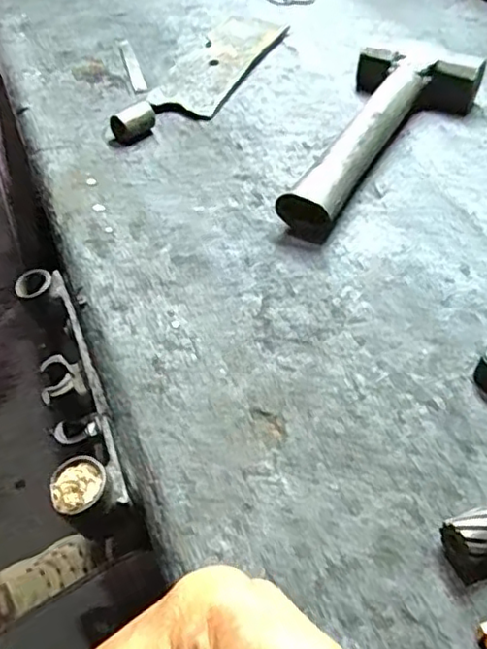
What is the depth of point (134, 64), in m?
0.640
